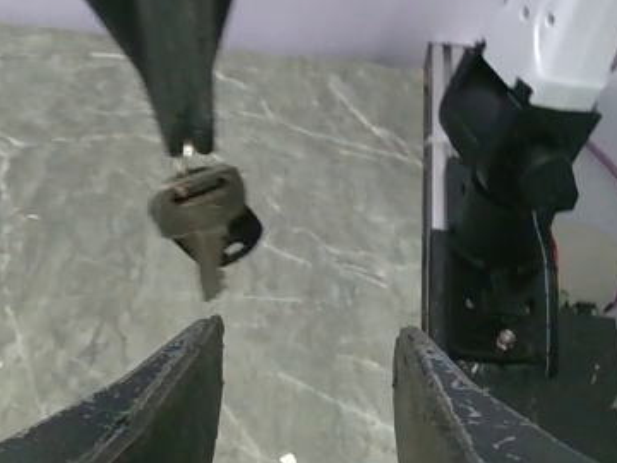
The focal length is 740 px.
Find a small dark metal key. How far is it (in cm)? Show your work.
Pixel: (204, 220)
Endpoints: (180, 246), (245, 203)
Apparent size = √((245 - 180)² + (246 - 203)²) = 78 px
Real size ≈ 2.0 cm
Depth = focal length · real size / apparent size = 740 · 2.0 / 78 = 19.0 cm
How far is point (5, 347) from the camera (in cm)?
44.7
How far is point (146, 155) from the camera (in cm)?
58.7
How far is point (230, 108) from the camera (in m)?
0.641
